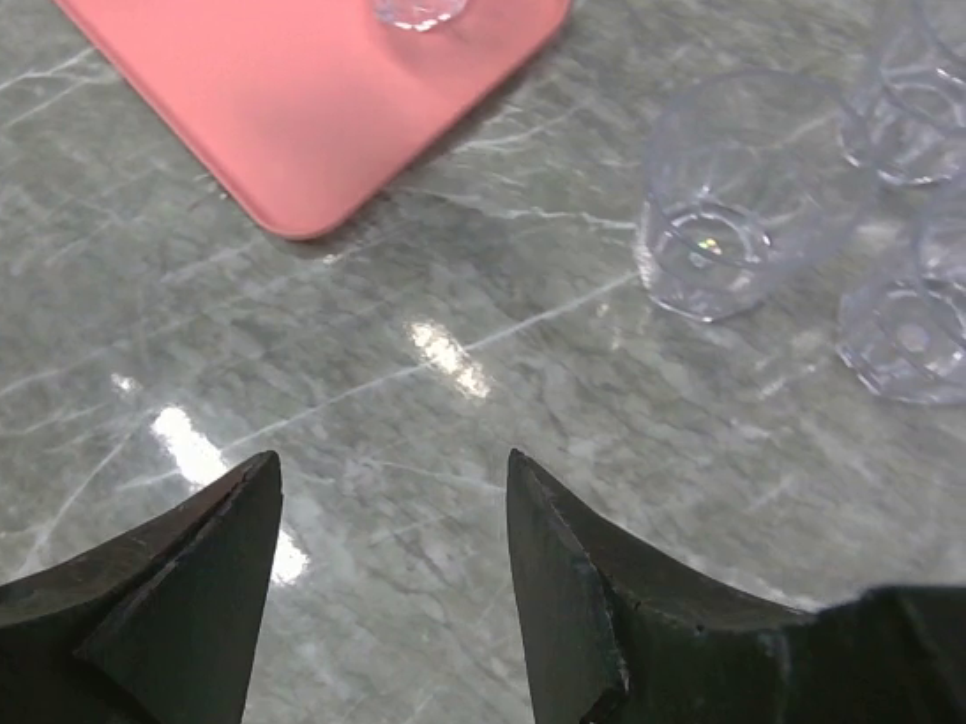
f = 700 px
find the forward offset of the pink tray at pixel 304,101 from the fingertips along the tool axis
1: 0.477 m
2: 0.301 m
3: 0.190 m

2

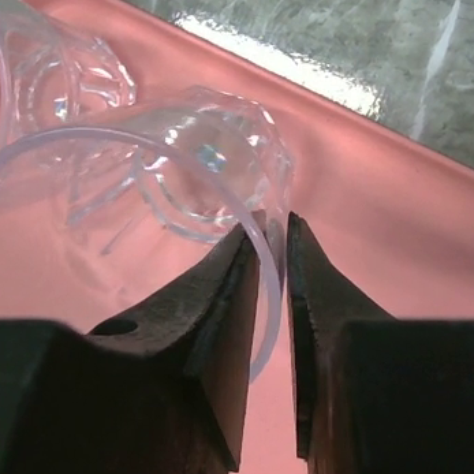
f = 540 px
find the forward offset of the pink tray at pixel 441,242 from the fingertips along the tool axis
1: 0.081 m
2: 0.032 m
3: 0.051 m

2

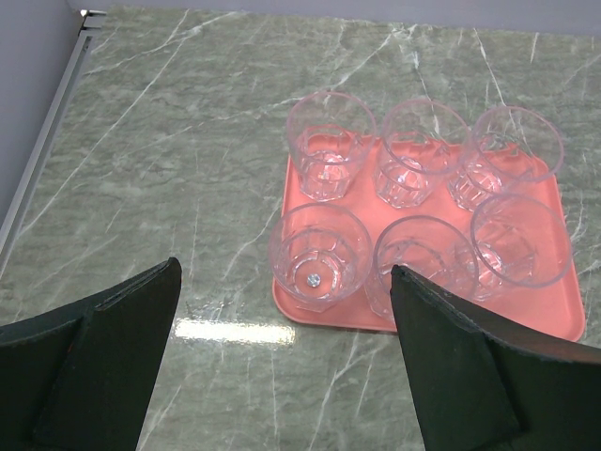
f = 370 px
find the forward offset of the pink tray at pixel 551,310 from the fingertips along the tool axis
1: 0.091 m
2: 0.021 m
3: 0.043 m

1

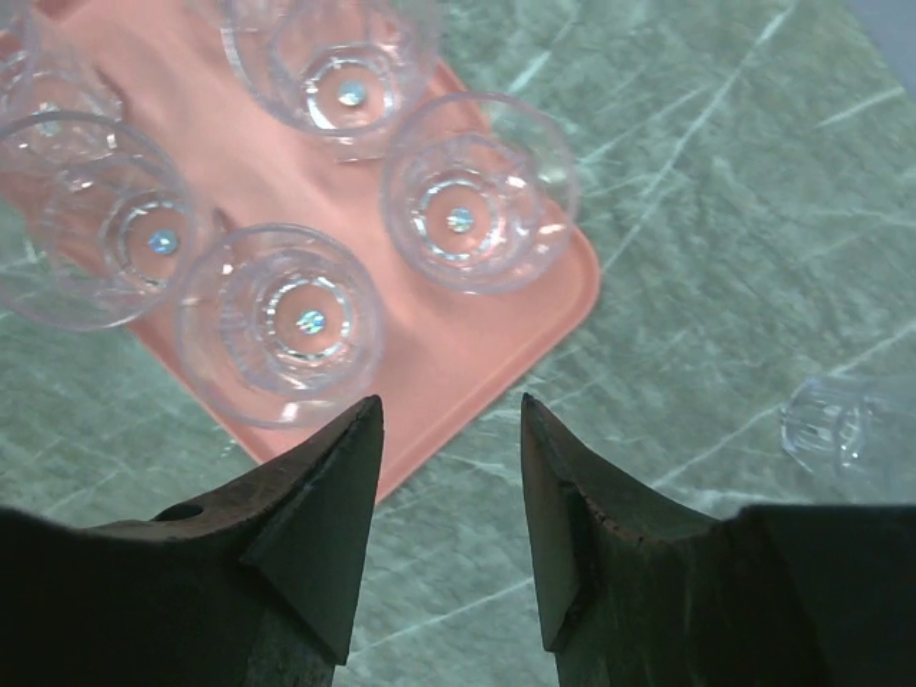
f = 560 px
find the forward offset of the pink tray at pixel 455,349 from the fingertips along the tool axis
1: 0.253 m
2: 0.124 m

2

